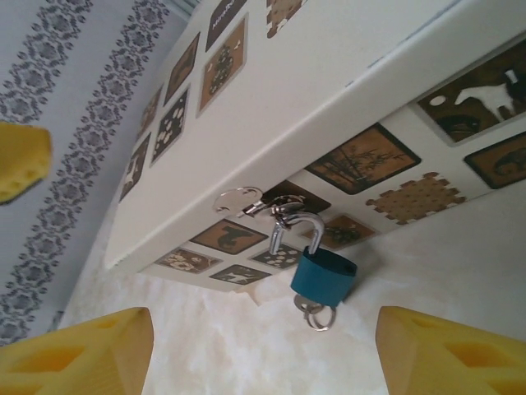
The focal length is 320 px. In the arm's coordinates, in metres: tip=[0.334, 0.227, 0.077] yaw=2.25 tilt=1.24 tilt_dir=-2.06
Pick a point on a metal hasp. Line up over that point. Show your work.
Metal hasp: pixel (247, 200)
Spot straight below the gripper: (389, 349)
Gap right in the picture ≈ -0.004 m
Gap up in the picture ≈ 0.043 m
Picture right, in the arm's axes = (cos(yaw), sin(yaw)) = (cos(2.25), sin(2.25)) = (-0.628, 0.778)
Picture up, in the arm's axes = (-sin(yaw), cos(yaw)) = (-0.778, -0.628)
Move = gap right × picture right + gap up × picture up = -0.004 × (-0.628, 0.778) + 0.043 × (-0.778, -0.628) = (-0.031, -0.030) m
Target = tip + move = (0.334, 0.227) + (-0.031, -0.030) = (0.303, 0.197) m
Length of the move = √((-0.031)² + (-0.030)²) = 0.043 m
Lined up before the move (within 0.02 m)? 0.043 ≥ 0.02, so no
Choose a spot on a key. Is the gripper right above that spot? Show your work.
Key: pixel (309, 308)
Spot straight below the gripper: (389, 349)
Gap right in the picture ≈ -0.037 m
Gap up in the picture ≈ 0.024 m
Picture right, in the arm's axes = (cos(yaw), sin(yaw)) = (cos(2.25), sin(2.25)) = (-0.628, 0.778)
Picture up, in the arm's axes = (-sin(yaw), cos(yaw)) = (-0.778, -0.628)
Move = gap right × picture right + gap up × picture up = -0.037 × (-0.628, 0.778) + 0.024 × (-0.778, -0.628) = (0.005, -0.044) m
Target = tip + move = (0.334, 0.227) + (0.005, -0.044) = (0.339, 0.183) m
Length of the move = √(0.005² + (-0.044)²) = 0.044 m
Lined up (within 0.02 m)? 0.044 ≥ 0.02, so no
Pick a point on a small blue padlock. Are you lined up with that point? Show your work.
Small blue padlock: pixel (324, 276)
Spot straight below the gripper: (389, 349)
Gap right in the picture ≈ -0.010 m
Gap up in the picture ≈ 0.027 m
Picture right, in the arm's axes = (cos(yaw), sin(yaw)) = (cos(2.25), sin(2.25)) = (-0.628, 0.778)
Picture up, in the arm's axes = (-sin(yaw), cos(yaw)) = (-0.778, -0.628)
Move = gap right × picture right + gap up × picture up = -0.010 × (-0.628, 0.778) + 0.027 × (-0.778, -0.628) = (-0.015, -0.025) m
Target = tip + move = (0.334, 0.227) + (-0.015, -0.025) = (0.319, 0.202) m
Length of the move = √((-0.015)² + (-0.025)²) = 0.029 m
Lined up (within 0.02 m)? 0.029 ≥ 0.02, so no
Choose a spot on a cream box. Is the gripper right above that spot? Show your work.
Cream box: pixel (329, 74)
Spot straight below the gripper: (389, 349)
Gap right in the picture ≈ 0.047 m (as if seen from straight overhead; perspective puts the point's pixel left of the landing spot)
Gap up in the picture ≈ 0.050 m
Picture right, in the arm's axes = (cos(yaw), sin(yaw)) = (cos(2.25), sin(2.25)) = (-0.628, 0.778)
Picture up, in the arm's axes = (-sin(yaw), cos(yaw)) = (-0.778, -0.628)
Move = gap right × picture right + gap up × picture up = 0.047 × (-0.628, 0.778) + 0.050 × (-0.778, -0.628) = (-0.068, 0.005) m
Target = tip + move = (0.334, 0.227) + (-0.068, 0.005) = (0.266, 0.232) m
Length of the move = √((-0.068)² + 0.005²) = 0.068 m
Lined up (within 0.02 m)? 0.068 ≥ 0.02, so no
